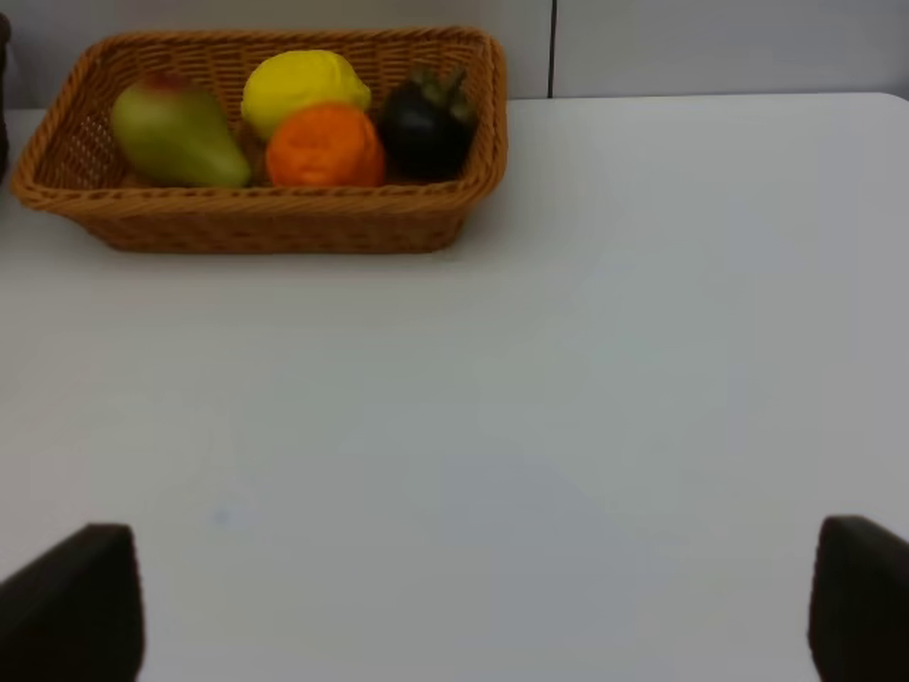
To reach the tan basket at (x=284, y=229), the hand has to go left.
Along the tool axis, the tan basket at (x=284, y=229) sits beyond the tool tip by 41.1 centimeters.
